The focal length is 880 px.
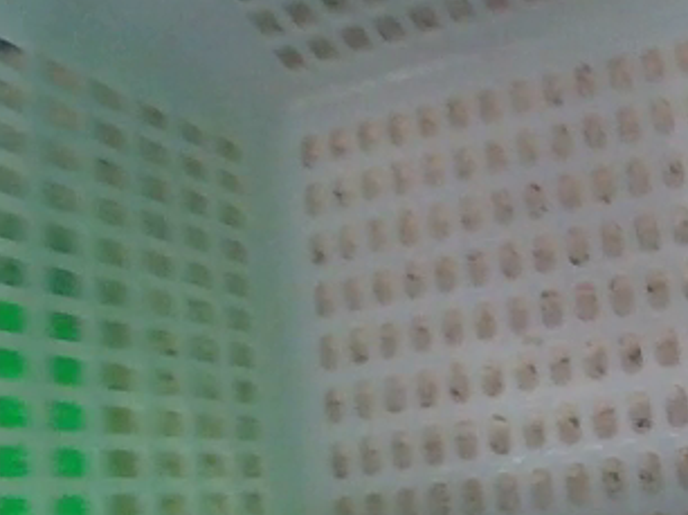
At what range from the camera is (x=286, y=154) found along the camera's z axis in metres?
0.277

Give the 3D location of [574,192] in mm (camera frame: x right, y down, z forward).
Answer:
(64, -18, 243)

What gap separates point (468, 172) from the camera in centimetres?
25.9

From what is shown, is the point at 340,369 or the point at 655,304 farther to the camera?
the point at 340,369

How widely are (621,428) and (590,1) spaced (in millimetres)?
125

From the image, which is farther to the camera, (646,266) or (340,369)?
(340,369)

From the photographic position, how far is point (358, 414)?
249mm

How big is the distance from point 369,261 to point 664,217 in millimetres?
84

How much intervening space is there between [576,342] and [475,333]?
0.094 ft

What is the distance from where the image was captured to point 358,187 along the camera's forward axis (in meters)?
0.266

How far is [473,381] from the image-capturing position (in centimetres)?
24.0

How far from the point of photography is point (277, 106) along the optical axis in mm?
279

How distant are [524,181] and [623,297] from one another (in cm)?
4.5

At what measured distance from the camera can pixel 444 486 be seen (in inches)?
9.30

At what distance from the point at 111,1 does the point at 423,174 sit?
0.307 feet

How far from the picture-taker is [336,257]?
0.262 meters

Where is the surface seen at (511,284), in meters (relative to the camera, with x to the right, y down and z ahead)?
(0.047, 0.008, 0.243)

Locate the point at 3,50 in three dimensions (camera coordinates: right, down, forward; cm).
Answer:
(-7.0, -4.2, 20.1)

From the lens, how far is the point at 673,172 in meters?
0.233
